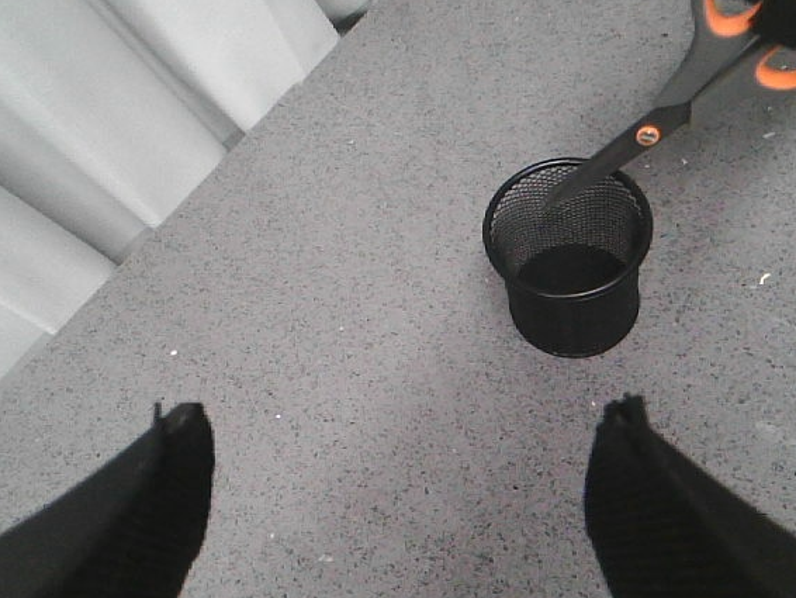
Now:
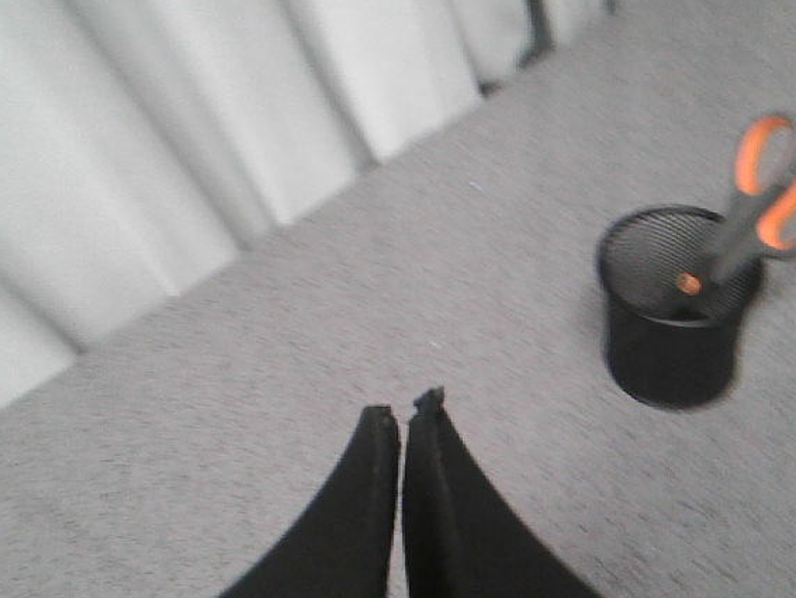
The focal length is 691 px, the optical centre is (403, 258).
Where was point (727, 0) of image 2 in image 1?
out of view
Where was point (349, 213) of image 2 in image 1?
[224, 199]
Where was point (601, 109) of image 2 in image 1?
[466, 29]
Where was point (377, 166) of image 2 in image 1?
[244, 137]
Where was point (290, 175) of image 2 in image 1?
[146, 175]
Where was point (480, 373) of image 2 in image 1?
[391, 350]
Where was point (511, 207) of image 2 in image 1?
[392, 159]
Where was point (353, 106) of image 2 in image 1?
[198, 81]
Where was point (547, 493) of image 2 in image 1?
[478, 463]
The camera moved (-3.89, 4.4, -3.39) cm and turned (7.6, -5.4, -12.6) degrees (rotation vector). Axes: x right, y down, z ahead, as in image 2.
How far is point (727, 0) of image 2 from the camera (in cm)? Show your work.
Match in image 1: out of view, so can't triangulate
Depth ≈ 71.6 cm
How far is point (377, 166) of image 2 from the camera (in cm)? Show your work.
Match in image 1: (244, 137)
Lens distortion: small
With the camera's turn undone = (244, 137) rotated by (-7.6, 5.4, 12.6) degrees = (332, 207)
Parallax in x = 332 - 377 = -45 px
Pixels from centre = 332 - 403 = -71 px
Depth = (focal length * move right - pixels from centre * move ahead) / parallax = (691 * (-3.89) - (-71) * (-3.39)) / (-45) = (-2687.99 - 240.69) / (-45) = -2928.68 / (-45) = 65.1 cm
